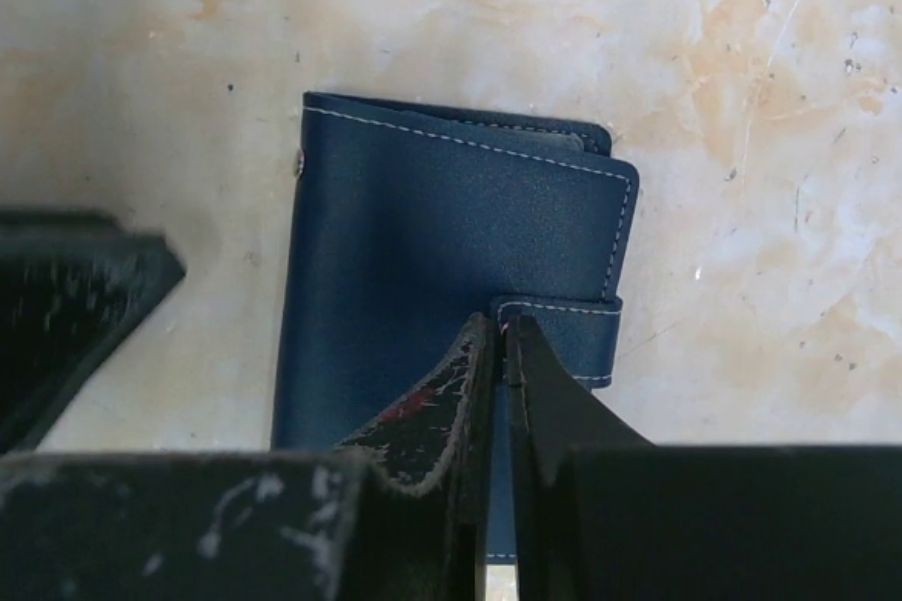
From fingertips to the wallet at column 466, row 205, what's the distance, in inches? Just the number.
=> 1.2
